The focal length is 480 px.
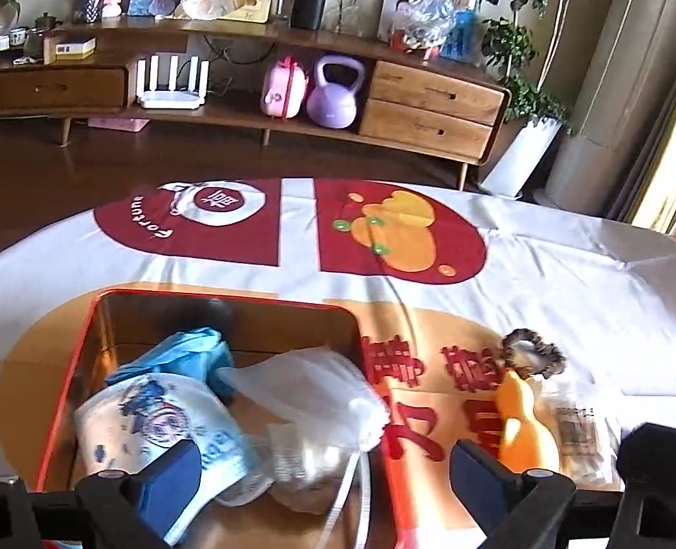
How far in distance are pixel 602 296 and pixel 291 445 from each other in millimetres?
491

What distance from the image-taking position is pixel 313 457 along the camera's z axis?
0.783 ft

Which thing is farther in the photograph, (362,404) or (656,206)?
(656,206)

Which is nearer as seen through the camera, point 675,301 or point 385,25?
point 675,301

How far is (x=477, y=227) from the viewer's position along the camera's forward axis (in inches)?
24.31

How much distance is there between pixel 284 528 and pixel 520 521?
215 mm

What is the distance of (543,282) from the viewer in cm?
55.1

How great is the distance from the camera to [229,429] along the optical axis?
25.3 cm

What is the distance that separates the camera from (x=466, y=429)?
0.347 m

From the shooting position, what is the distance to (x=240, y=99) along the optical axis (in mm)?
1760

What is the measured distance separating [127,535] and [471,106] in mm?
1802

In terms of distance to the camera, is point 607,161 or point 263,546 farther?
point 607,161

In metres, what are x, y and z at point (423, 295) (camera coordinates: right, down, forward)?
(0.084, 0.020, 0.471)

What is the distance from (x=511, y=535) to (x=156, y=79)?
1.891 metres

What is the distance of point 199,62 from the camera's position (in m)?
1.634

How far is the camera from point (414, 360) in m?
0.392

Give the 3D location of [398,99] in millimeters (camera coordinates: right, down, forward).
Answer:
(213, -624, 1633)

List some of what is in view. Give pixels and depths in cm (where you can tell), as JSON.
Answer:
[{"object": "blue glove", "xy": [180, 351], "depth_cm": 28.7}, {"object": "white string bag", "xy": [312, 393]}, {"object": "printed cloth mask", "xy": [157, 425], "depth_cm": 24.0}, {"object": "small clear packet", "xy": [580, 425]}, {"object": "red tin box", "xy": [70, 380], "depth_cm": 23.8}]
